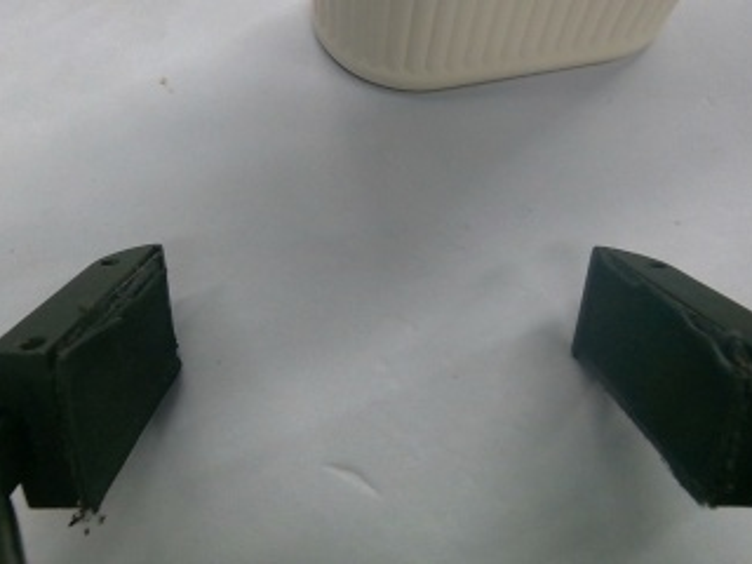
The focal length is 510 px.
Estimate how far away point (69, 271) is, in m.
0.109
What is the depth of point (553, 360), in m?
0.102
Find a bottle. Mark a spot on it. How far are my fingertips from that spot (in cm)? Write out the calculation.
Where the fingertips would meet: pixel (388, 291), depth ≈ 11.2 cm
Bottle: pixel (485, 38), depth ≈ 11.8 cm
Forward = object depth - fingertip depth = 11.8 - 11.2 = 0.6 cm
Right of the fingertips ≈ 2.3 cm
Down from the fingertips ≈ -5.9 cm
Distance = √(forward² + right² + down²) = √(0.6² + 2.3² + (-5.9)²) = 6.4 cm
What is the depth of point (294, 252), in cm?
11.2
